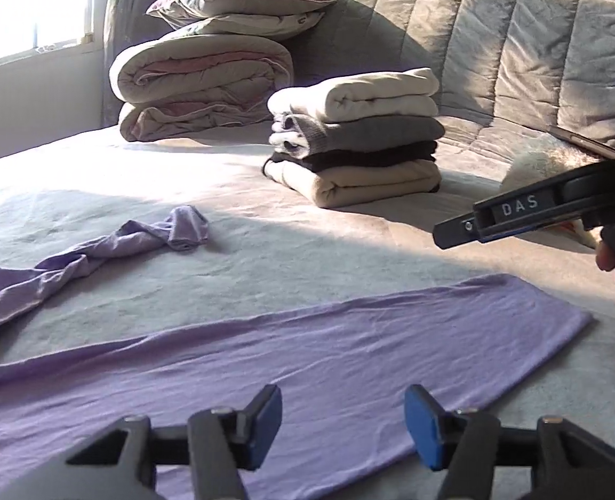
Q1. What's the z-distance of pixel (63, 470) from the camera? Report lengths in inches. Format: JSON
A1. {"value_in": 2.4}

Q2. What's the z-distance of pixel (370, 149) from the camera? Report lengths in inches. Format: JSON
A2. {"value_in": 18.1}

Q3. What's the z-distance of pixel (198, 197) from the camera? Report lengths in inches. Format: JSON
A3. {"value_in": 19.2}

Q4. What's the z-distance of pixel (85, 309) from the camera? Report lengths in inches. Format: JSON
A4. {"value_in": 10.5}

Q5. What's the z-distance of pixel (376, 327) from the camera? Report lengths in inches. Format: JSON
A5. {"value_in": 9.6}

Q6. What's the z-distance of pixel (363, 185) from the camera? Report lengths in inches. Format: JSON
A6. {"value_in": 18.6}

